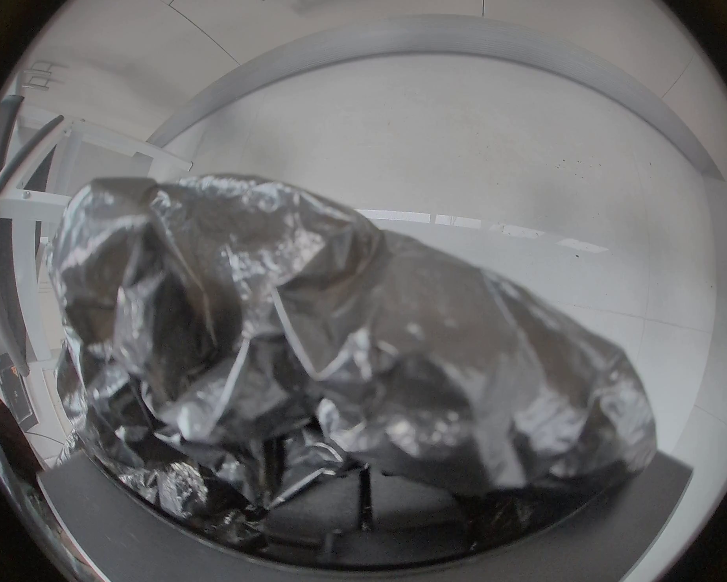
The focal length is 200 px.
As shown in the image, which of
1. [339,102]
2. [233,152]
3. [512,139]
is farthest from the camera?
[233,152]

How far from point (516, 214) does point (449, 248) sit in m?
0.106

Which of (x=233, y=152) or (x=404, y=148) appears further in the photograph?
(x=233, y=152)

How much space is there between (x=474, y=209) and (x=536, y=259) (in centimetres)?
10.4

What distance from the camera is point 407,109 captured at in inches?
9.96

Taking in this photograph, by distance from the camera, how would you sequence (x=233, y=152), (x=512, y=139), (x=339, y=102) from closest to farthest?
(x=512, y=139) → (x=339, y=102) → (x=233, y=152)

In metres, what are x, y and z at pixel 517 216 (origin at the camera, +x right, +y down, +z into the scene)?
(0.202, -0.098, 0.219)

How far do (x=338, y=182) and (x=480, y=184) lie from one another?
20.5cm

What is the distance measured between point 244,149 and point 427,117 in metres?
0.379

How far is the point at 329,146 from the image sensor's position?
0.292m

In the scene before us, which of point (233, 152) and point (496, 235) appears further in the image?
point (233, 152)

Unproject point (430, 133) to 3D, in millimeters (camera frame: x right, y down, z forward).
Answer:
(99, -232, 246)

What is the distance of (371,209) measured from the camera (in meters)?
0.275

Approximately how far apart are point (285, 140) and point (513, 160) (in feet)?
1.275

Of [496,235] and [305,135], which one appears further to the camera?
[305,135]

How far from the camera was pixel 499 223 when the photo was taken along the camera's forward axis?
227 mm

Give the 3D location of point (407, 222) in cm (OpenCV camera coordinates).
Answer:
(5.9, -9.1, 26.1)

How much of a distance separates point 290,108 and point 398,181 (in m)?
0.308

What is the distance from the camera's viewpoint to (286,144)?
318 mm

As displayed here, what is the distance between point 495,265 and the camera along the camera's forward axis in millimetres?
231

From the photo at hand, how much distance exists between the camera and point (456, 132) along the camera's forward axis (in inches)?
9.25

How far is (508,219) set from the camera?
0.223m

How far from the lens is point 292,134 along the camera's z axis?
31.4 cm
